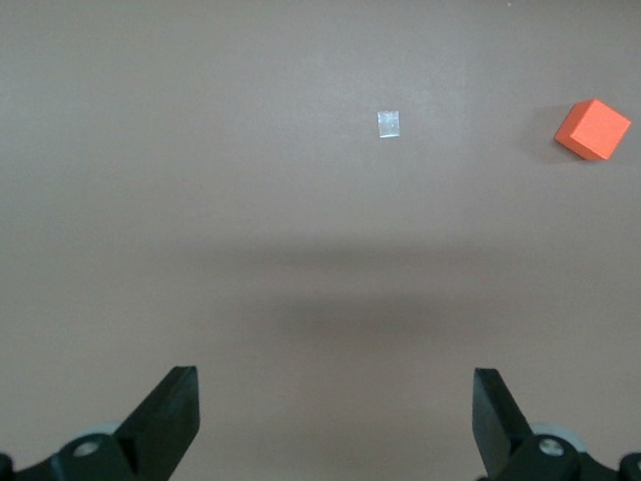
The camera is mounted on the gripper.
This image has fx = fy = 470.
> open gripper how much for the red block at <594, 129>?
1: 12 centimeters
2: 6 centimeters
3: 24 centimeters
2
